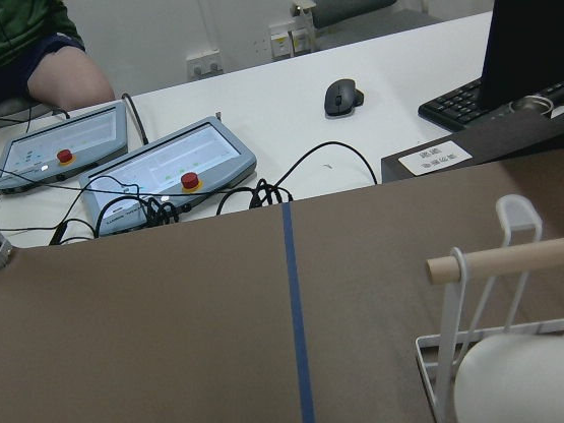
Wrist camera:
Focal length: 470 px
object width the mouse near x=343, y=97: 0.074 m
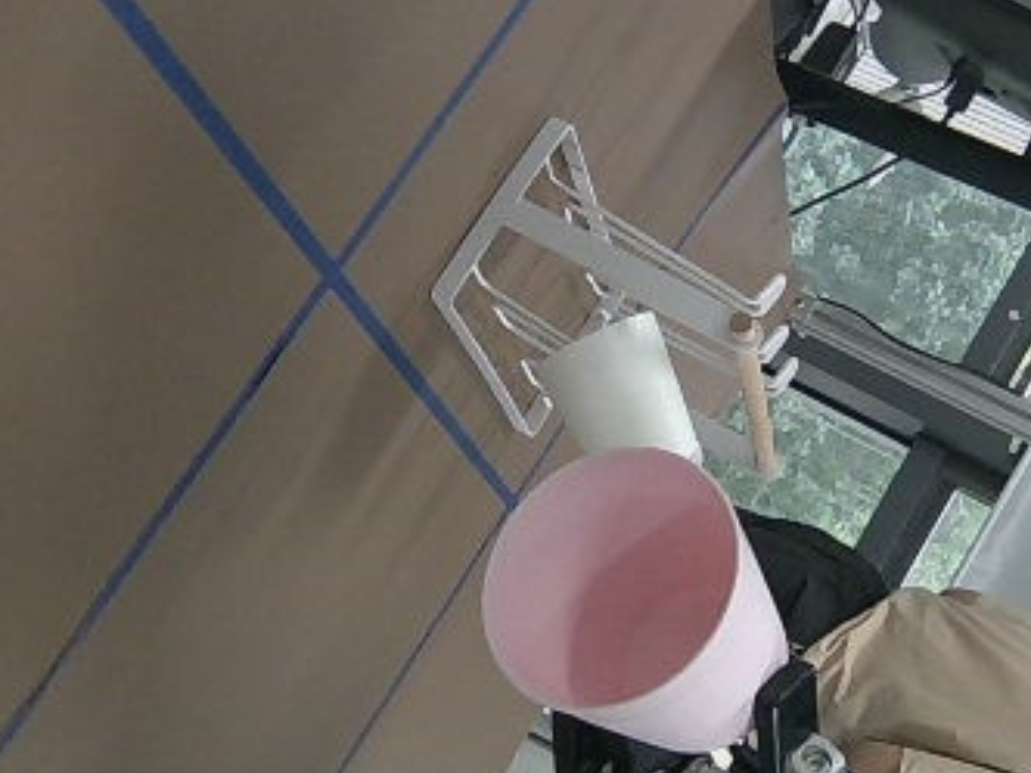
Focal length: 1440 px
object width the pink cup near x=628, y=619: 0.096 m
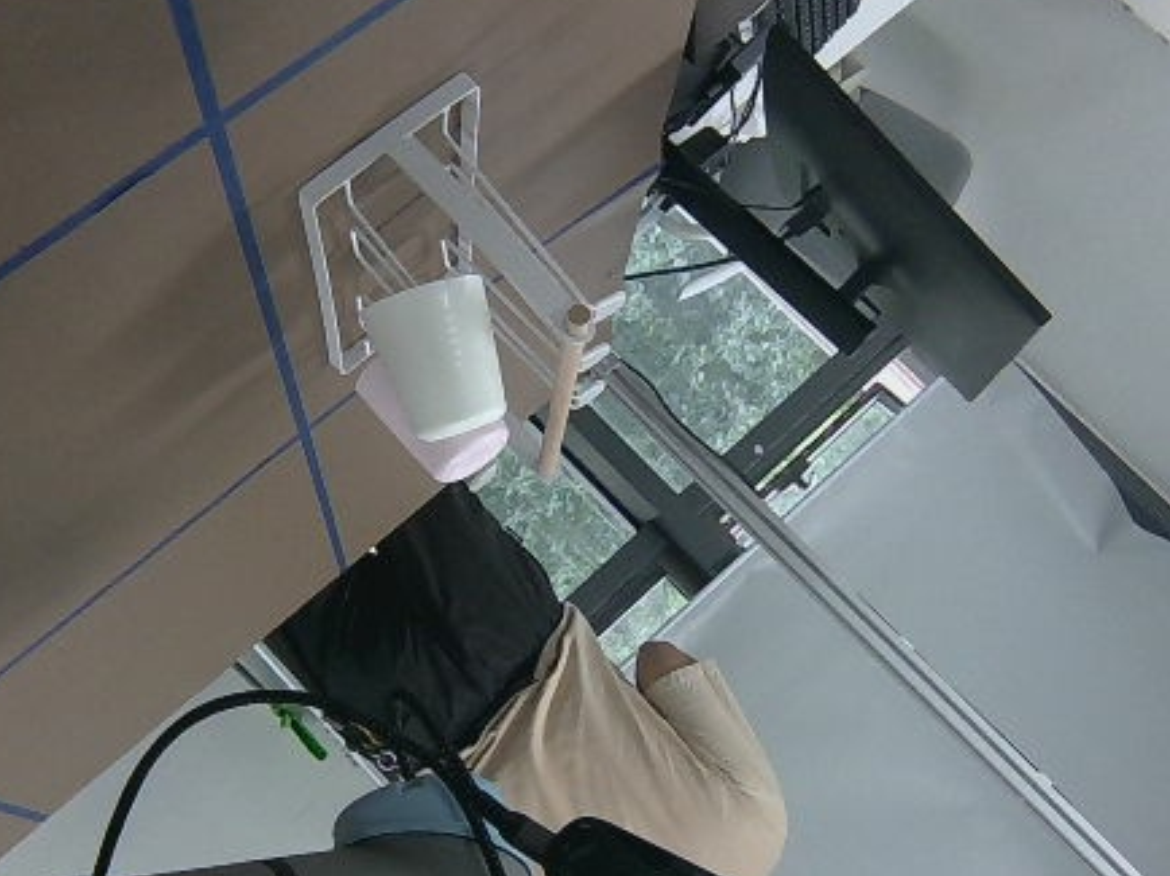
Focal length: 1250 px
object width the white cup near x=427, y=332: 0.062 m
